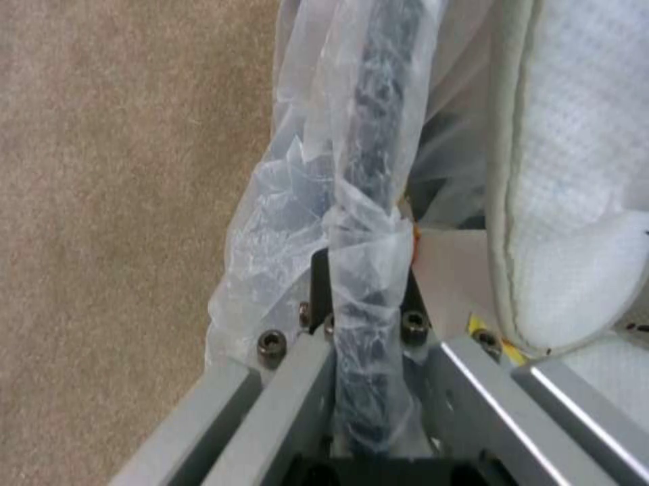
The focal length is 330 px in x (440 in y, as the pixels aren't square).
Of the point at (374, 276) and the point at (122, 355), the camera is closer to the point at (374, 276).
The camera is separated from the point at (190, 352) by 32.9 cm.
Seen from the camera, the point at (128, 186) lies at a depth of 35.7 cm.
